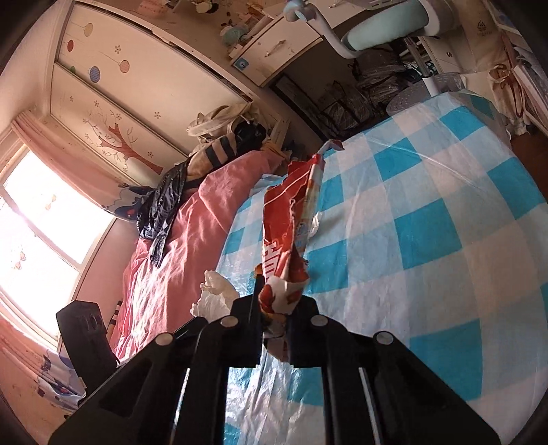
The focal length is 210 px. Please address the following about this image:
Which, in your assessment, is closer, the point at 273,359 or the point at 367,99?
the point at 273,359

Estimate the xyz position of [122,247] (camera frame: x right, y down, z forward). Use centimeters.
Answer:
(-116.4, 13.5, 130.8)

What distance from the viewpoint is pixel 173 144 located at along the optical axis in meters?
1.208

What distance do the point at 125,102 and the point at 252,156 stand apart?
1147 mm

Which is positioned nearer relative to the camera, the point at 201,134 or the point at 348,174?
the point at 348,174

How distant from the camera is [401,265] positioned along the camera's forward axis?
0.152m

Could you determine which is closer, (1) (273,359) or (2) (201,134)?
(1) (273,359)

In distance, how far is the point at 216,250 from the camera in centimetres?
46.0

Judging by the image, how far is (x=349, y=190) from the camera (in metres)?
0.253

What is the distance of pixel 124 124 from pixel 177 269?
130.9cm

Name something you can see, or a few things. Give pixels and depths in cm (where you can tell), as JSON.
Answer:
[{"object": "wrapper", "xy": [284, 232]}, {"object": "tissue", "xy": [214, 294], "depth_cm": 20.9}]

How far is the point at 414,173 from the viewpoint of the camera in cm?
18.3

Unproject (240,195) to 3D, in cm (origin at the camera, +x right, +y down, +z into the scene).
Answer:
(-8.8, -9.1, 54.3)

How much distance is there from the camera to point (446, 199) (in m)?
0.141

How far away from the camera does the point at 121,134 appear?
1.122 m

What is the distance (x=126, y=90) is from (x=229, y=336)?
152.8 cm

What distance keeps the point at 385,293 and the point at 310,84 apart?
1.536m

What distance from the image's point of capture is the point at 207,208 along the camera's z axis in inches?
23.23
